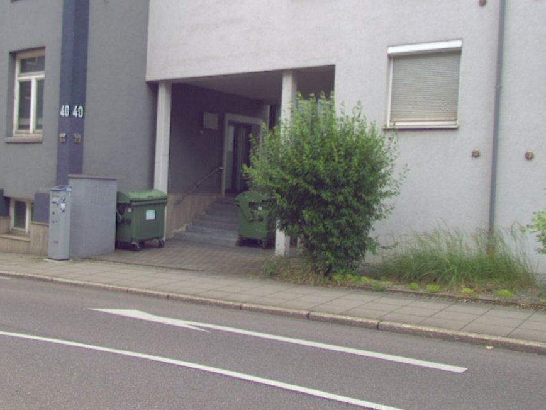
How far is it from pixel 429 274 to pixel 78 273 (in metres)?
6.57

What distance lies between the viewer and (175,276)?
12008 millimetres

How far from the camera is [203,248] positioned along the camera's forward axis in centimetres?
1630

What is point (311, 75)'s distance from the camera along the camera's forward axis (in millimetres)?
16095

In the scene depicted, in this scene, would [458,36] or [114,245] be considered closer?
[458,36]

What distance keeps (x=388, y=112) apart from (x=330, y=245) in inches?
142

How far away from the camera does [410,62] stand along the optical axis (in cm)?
1305

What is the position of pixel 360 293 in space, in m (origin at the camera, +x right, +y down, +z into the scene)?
(1.32, 1.34, 10.27)

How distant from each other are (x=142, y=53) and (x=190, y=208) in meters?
4.64

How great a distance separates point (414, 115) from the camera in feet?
42.8

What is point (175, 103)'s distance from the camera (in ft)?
58.2

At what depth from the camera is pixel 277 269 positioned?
11.6m

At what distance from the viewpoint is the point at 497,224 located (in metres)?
12.1

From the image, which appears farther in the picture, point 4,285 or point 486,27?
point 486,27

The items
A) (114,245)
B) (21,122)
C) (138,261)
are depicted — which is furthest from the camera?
(21,122)

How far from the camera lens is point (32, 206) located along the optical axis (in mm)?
15768

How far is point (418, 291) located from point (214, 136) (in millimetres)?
10519

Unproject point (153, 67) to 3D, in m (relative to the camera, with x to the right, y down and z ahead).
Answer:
(-3.20, -3.59, 16.41)

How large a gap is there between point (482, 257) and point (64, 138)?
9219 millimetres

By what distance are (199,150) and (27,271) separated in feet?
24.5

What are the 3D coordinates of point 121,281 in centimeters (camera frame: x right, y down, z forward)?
(-281, 138, 1138)

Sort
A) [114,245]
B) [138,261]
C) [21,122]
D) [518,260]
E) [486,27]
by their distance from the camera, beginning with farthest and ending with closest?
[21,122]
[114,245]
[138,261]
[486,27]
[518,260]

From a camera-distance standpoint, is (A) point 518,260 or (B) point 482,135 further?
(B) point 482,135
